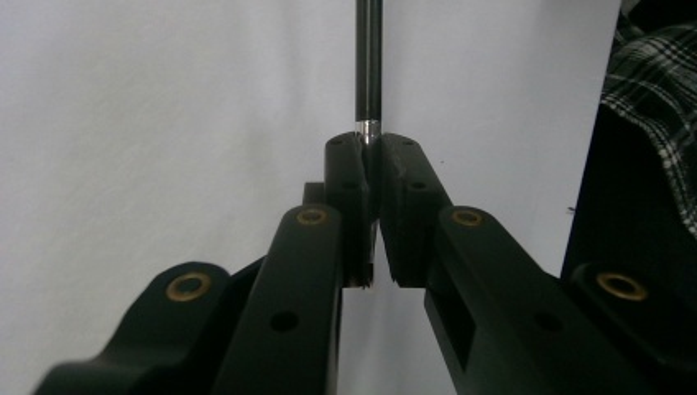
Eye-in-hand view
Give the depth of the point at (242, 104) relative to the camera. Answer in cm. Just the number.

14.9

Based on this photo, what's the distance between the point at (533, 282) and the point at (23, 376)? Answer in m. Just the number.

0.169

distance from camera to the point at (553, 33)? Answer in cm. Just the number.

16.8

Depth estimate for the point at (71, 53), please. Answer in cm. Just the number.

14.6

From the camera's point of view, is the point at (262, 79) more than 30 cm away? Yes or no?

no

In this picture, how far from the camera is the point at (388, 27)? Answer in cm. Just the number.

16.0

